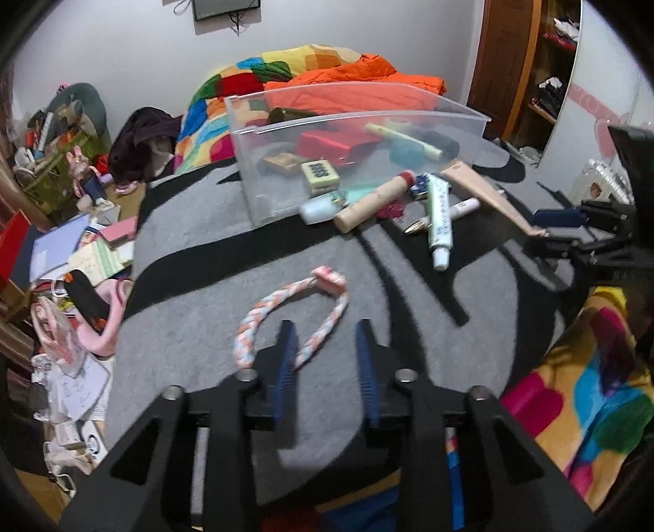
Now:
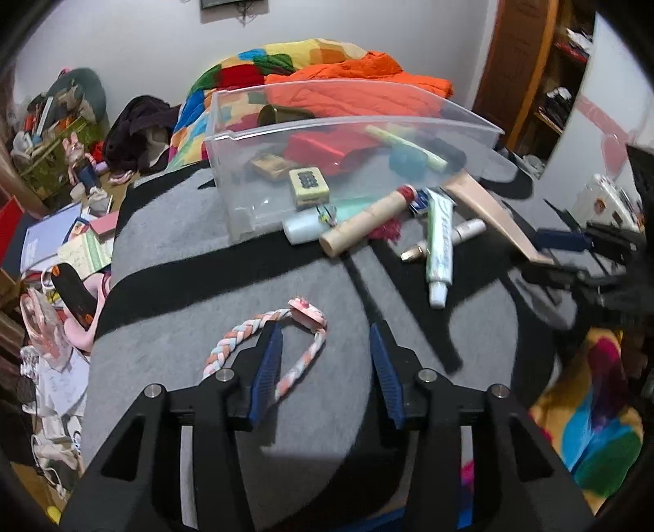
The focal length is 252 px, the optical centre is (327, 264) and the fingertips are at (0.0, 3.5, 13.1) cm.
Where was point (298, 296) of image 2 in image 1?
[321, 265]
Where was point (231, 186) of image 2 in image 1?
[251, 178]
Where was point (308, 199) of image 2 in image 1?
[320, 187]
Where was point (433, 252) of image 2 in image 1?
[434, 224]
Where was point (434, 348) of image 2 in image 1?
[443, 304]
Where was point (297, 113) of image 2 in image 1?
[303, 114]
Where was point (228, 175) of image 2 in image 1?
[249, 168]
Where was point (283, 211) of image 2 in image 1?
[298, 199]
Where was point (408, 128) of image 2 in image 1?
[405, 124]
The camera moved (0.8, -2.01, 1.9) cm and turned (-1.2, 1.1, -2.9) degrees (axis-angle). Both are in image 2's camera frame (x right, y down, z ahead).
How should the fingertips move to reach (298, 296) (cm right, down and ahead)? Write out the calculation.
In image 1: (321, 265)
Lens distortion: small
Corrected for the turn = (321, 265) rotated by (1.2, -1.1, 2.9) degrees = (316, 259)
Disparity in y = 259 - 296 = -37 px
Pixels from centre = 259 - 264 = -5 px
Depth = (focal length * move down - pixels from centre * move ahead) / disparity = (252 * (-2.01) - (-5) * 1.9) / (-37) = (-506.52 - (-9.5)) / (-37) = -497.02 / (-37) = 13.4 cm
Right of the camera = (x - centre x) * depth / focal length = (298 - 327) * 13.4 / 252 = -1.5 cm
Down from the camera = (y - centre y) * depth / focal length = (296 - 264) * 13.4 / 252 = 1.7 cm
Offset = (right, down, depth) - fingertips = (-1.5, 1.7, 13.4) - (0.0, 3.5, 13.1) = (-1.5, -1.8, 0.3) cm
Would closing now pinch that exact spot? maybe
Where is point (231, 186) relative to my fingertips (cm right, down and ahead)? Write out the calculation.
In image 1: (251, 178)
Lens distortion: too large to triangulate
Estimated depth: about 13.7 cm
Right of the camera: about -5.7 cm
Down from the camera: about -4.6 cm
Offset = (right, down, depth) - fingertips = (-5.7, -4.6, 13.7) - (0.0, 3.5, 13.1) = (-5.7, -8.1, 0.6) cm
Would closing now pinch that exact spot? no
